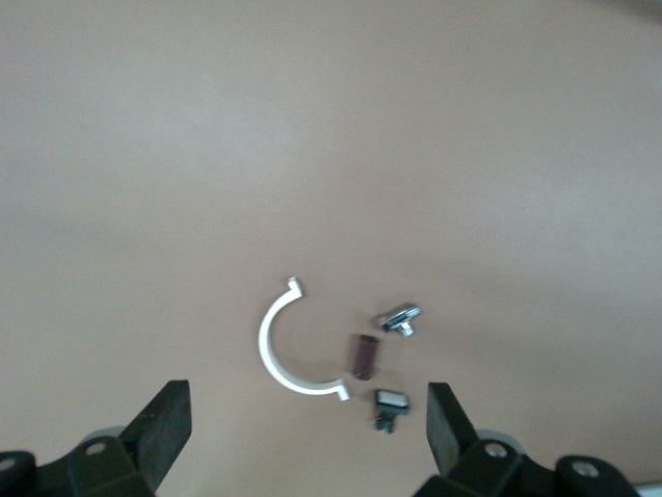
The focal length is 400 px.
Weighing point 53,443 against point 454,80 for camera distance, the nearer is point 454,80.
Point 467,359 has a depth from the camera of 0.610 m.
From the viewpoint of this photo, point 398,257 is 0.593 m away.
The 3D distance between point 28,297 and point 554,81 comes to 0.840 m.
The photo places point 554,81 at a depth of 0.554 m.
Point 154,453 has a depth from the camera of 0.122 m.
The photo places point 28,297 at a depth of 0.621 m.
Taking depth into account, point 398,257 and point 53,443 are 0.635 m apart.
